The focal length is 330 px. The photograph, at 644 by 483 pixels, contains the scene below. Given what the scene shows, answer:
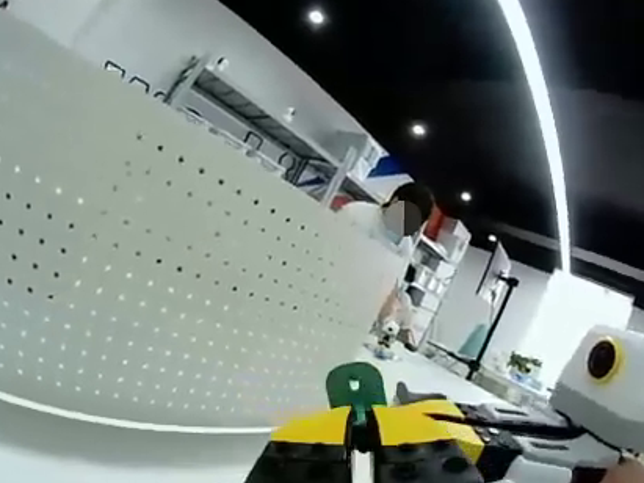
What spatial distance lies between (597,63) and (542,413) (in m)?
2.535

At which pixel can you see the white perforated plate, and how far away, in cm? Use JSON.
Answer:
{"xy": [112, 276], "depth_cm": 28.8}

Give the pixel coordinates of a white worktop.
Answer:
(18, 472)

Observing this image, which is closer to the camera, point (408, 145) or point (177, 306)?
point (177, 306)

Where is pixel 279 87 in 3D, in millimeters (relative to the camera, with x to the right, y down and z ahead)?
(-420, -1441, 2856)

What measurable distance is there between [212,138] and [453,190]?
4921 mm

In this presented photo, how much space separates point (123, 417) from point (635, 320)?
6475 mm

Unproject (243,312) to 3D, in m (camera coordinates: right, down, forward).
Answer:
(-0.100, 0.089, 0.405)

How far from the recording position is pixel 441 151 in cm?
387.9

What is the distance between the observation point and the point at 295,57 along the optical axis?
2.839 m

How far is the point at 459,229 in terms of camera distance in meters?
4.984

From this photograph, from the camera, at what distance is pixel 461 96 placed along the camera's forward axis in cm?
271.3

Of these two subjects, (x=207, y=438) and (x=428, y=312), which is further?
(x=428, y=312)

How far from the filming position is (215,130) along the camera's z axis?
2.120 metres

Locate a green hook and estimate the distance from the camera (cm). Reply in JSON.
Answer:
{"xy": [356, 384], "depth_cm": 12.3}

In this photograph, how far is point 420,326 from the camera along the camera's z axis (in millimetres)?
4929

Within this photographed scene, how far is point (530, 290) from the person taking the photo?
5.012 m

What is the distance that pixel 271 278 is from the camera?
418mm

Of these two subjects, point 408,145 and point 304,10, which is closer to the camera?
point 304,10

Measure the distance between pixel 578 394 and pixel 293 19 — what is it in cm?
333.1
